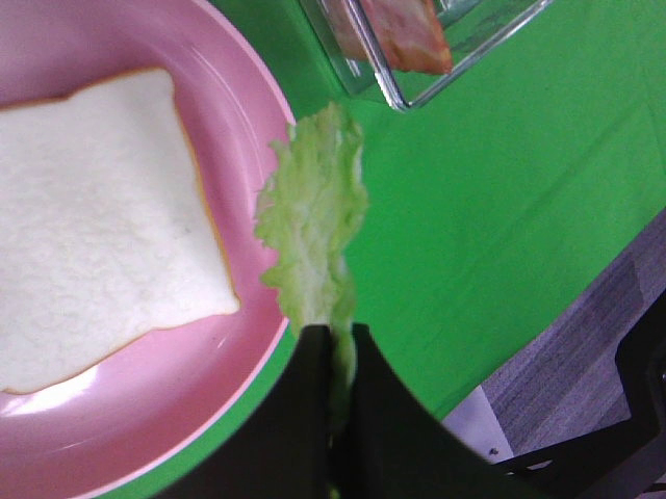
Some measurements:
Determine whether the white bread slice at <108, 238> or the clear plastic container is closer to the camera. The white bread slice
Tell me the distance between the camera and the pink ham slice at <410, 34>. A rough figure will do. 7 inches
